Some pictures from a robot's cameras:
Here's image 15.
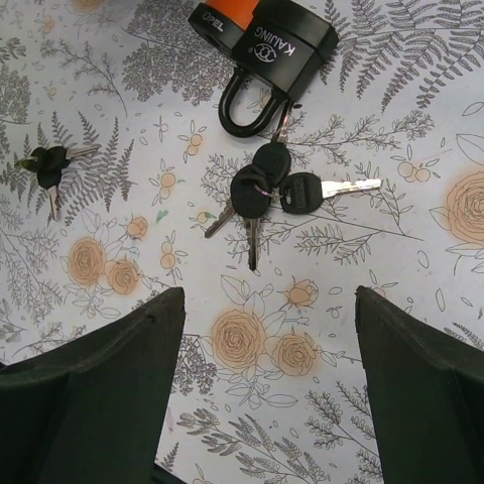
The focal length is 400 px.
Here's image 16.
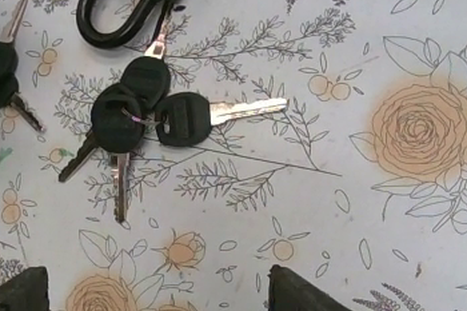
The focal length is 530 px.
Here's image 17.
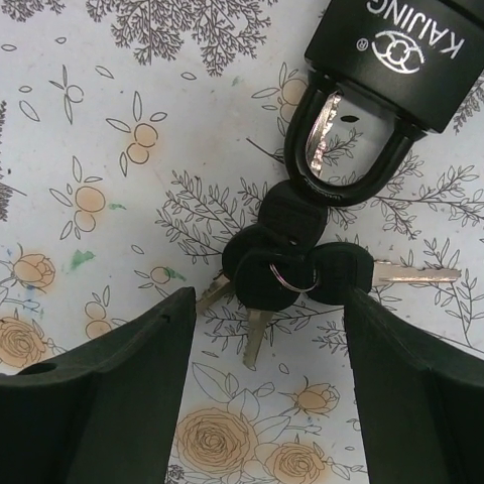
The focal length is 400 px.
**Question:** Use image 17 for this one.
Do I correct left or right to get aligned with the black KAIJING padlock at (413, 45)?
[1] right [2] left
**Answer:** 1

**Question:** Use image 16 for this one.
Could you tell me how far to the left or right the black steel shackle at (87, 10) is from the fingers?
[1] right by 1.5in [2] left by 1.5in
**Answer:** 2

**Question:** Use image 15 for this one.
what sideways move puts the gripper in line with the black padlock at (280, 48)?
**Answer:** right by 0.2in

